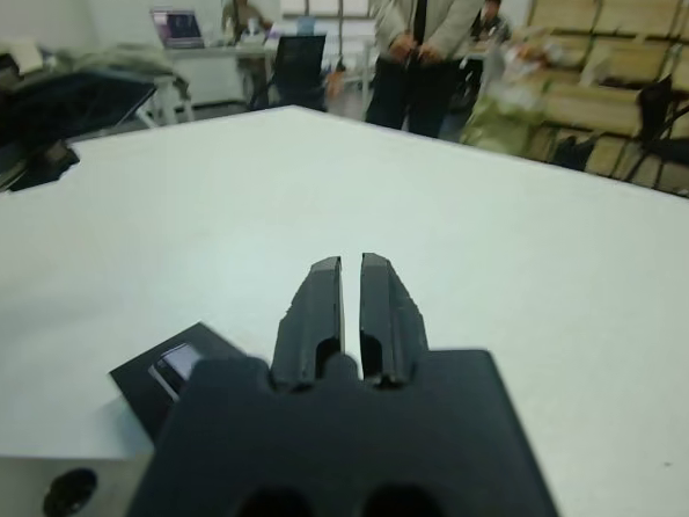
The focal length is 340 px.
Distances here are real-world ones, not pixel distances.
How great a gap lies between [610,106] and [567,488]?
9.409 feet

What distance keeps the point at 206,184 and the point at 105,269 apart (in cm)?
19.5

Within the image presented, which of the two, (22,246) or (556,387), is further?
(22,246)

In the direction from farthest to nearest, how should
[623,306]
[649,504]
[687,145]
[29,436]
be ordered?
[687,145] → [623,306] → [29,436] → [649,504]

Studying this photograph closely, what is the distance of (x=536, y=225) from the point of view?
36.3 cm

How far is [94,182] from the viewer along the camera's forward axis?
48.5cm

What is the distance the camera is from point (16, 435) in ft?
0.580

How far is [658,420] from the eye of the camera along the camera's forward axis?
0.582 ft

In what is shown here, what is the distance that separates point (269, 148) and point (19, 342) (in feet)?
1.486

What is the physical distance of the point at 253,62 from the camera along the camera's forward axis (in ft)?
10.454

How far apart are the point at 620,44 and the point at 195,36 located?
10.003ft

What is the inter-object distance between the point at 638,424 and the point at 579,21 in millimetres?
3302

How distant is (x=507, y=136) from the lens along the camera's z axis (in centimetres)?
245.5

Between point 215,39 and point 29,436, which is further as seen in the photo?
point 215,39

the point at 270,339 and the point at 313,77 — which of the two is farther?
the point at 313,77

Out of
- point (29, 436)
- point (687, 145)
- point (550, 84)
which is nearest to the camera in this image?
point (29, 436)

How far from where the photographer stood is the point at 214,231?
0.364 meters

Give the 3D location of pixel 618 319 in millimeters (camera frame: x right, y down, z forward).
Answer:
(200, 44, 243)

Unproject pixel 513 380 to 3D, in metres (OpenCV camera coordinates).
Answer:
(0.102, 0.074, 0.201)

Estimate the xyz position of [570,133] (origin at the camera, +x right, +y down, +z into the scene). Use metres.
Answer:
(1.603, -0.883, 2.445)

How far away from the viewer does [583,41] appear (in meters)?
2.484

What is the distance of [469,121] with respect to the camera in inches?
105.45

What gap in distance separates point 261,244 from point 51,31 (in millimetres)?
4248
